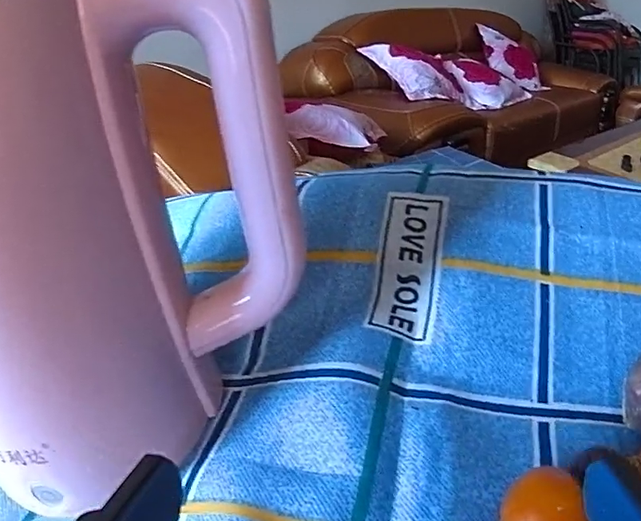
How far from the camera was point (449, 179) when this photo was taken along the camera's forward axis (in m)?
0.304

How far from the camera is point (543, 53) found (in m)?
3.536

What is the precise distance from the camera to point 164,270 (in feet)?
0.619

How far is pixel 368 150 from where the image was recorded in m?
1.287

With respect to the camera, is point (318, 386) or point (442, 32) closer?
point (318, 386)

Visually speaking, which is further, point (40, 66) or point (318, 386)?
point (318, 386)

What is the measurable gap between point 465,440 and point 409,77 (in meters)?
2.069

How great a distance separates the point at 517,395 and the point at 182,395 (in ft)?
0.518

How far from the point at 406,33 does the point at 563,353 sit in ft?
8.449

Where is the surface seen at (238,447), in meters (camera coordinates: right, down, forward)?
(-0.039, 0.083, 0.207)

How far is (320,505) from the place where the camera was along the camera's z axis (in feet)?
0.562

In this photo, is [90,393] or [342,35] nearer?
[90,393]

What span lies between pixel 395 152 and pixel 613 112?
2.134 m

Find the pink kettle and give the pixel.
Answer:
[45,228]

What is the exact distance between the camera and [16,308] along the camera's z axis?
0.462 ft

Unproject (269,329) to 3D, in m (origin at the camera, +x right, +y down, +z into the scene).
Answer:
(-0.029, 0.038, 0.268)

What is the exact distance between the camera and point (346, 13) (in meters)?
2.469

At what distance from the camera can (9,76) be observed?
118mm
